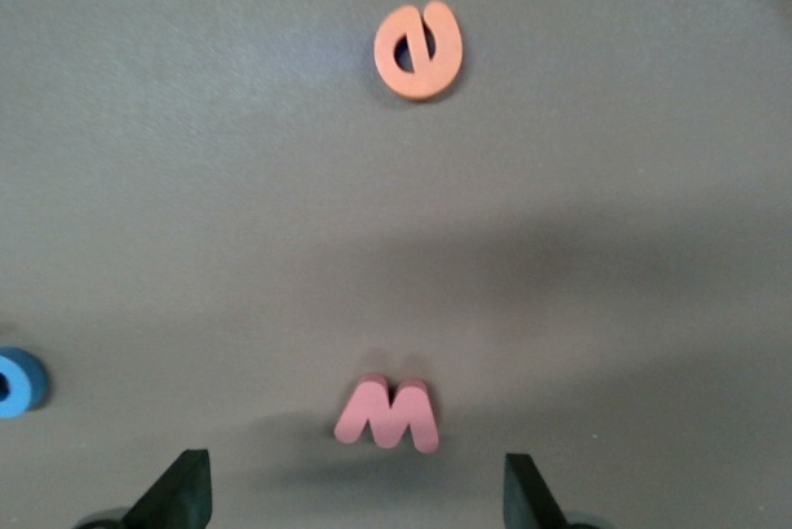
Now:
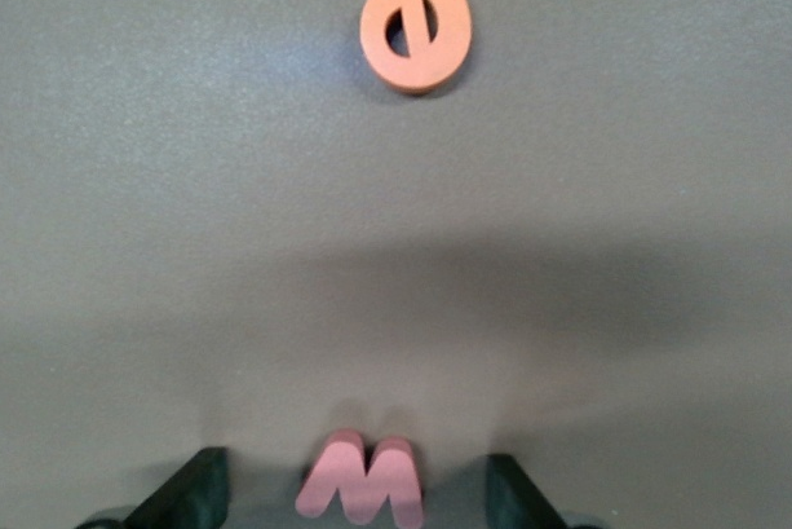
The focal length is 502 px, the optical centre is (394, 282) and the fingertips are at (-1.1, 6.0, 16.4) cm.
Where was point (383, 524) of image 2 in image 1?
[405, 446]
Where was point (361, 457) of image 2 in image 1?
[386, 394]
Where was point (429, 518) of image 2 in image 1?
[443, 442]
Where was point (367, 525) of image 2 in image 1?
[393, 448]
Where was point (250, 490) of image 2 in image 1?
[297, 422]
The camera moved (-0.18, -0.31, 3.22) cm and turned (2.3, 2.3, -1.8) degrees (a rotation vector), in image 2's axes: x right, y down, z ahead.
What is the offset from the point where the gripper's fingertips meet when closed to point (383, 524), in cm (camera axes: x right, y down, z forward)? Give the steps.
In image 1: (405, 446)
Lens distortion: small
With the camera's turn undone = (405, 446) rotated by (-2.3, -2.3, 1.8) degrees = (379, 469)
Disparity in y = 469 - 524 = -55 px
Pixels from centre = 469 - 282 = 187 px
Depth = (focal length × move down - pixels from centre × move ahead) / disparity = (502 × (-0.31) - 187 × 3.22) / (-55) = (-155.62 - 602.14) / (-55) = -757.76 / (-55) = 13.8 cm
Right of the camera = (x - centre x) × depth / focal length = (383 - 394) × 13.8 / 502 = -0.3 cm
Down from the camera = (y - centre y) × depth / focal length = (524 - 282) × 13.8 / 502 = 6.7 cm
Offset = (right, down, depth) - fingertips = (-0.3, 6.7, 13.8) - (-1.1, 6.0, 16.4) = (0.8, 0.7, -2.6) cm
Is that point where the fingertips would close? maybe
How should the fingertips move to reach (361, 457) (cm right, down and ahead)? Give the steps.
In image 1: (386, 394)
Lens distortion: small
With the camera's turn undone = (386, 394) rotated by (-2.3, -2.3, 1.8) degrees = (362, 415)
Disparity in y = 415 - 457 = -42 px
Pixels from centre = 415 - 282 = 133 px
Depth = (focal length × move down - pixels from centre × move ahead) / disparity = (502 × (-0.31) - 133 × 3.22) / (-42) = (-155.62 - 428.26) / (-42) = -583.88 / (-42) = 13.9 cm
Right of the camera = (x - centre x) × depth / focal length = (361 - 394) × 13.9 / 502 = -0.9 cm
Down from the camera = (y - centre y) × depth / focal length = (457 - 282) × 13.9 / 502 = 4.8 cm
Offset = (right, down, depth) - fingertips = (-0.9, 4.8, 13.9) - (-1.1, 6.0, 16.4) = (0.2, -1.2, -2.5) cm
Is that point where the fingertips would close? maybe
